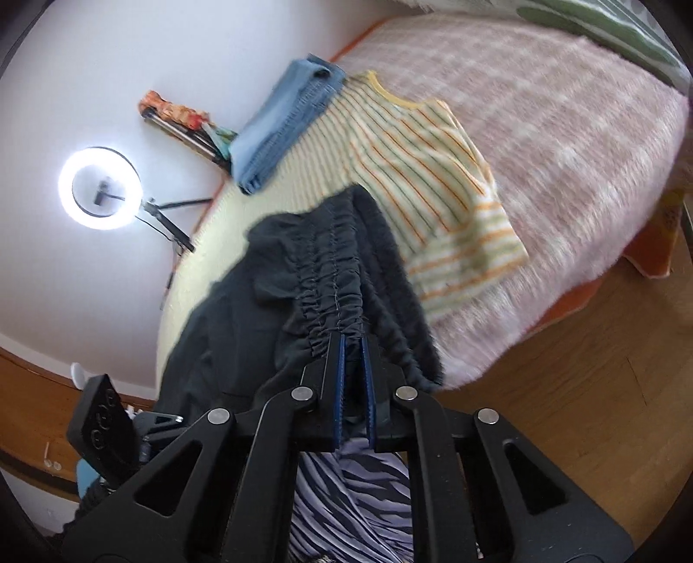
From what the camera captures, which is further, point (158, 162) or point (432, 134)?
point (158, 162)

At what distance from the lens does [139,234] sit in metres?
0.676

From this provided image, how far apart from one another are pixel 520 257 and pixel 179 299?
712 mm

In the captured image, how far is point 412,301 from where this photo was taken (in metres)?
0.147

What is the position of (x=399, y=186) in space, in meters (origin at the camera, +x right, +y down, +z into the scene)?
(0.041, -0.067, 0.197)

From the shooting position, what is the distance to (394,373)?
0.294 ft

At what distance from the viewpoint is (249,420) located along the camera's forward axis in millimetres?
69

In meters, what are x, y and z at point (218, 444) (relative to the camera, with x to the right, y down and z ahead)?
(-0.034, 0.045, 0.054)

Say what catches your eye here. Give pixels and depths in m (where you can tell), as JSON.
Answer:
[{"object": "ruched waistband", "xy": [329, 277], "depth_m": 0.157}, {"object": "pants", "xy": [225, 329]}, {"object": "striped yellow shirt", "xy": [425, 173], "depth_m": 0.185}, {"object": "ring light", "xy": [101, 189]}, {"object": "pink fuzzy bed", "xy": [563, 130]}]

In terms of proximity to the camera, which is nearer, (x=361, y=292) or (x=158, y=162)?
(x=361, y=292)

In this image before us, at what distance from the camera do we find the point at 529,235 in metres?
0.129

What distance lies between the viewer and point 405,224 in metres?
0.182

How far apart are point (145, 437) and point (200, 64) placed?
2.305ft

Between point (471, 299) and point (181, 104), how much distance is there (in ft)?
2.339

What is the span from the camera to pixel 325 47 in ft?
1.551

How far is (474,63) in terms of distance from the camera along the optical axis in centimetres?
19.3

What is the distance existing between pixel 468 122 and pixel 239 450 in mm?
250

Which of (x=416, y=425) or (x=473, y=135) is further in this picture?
(x=473, y=135)
